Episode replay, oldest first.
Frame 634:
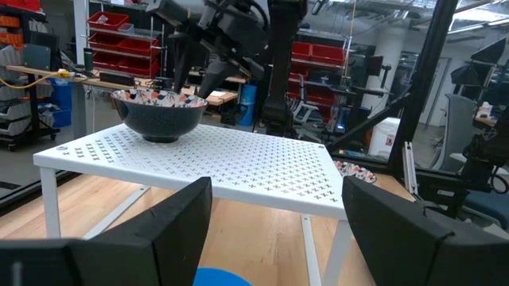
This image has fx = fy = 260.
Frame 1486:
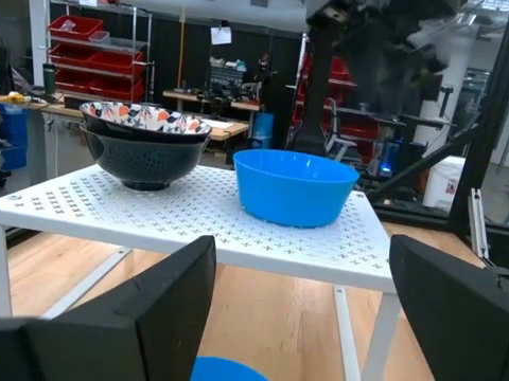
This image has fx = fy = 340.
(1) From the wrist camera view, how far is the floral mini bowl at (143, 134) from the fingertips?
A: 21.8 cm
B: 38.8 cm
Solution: A: 21.8 cm
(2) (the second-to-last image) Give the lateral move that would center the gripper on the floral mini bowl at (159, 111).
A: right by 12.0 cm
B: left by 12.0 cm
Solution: B: left by 12.0 cm
